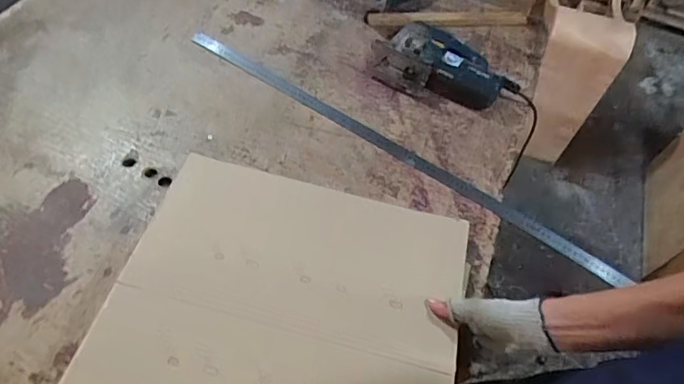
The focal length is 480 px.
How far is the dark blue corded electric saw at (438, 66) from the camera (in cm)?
97.7
